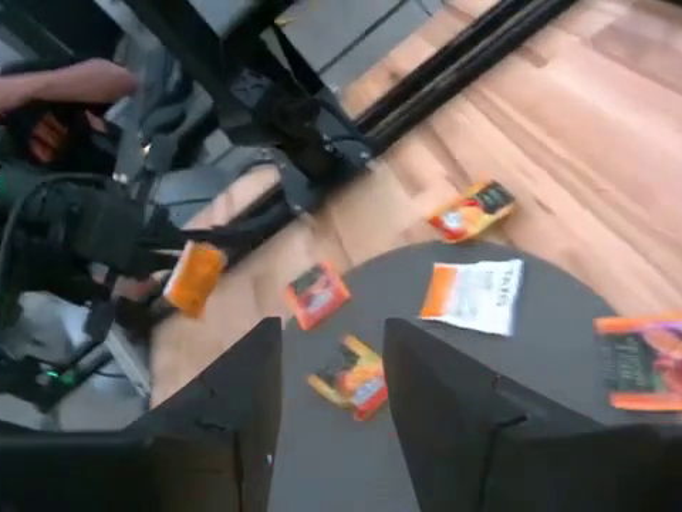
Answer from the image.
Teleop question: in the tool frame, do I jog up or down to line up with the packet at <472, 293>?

down

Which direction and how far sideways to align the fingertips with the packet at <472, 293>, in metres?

0.145 metres to the right

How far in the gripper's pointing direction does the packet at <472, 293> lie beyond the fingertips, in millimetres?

266 millimetres

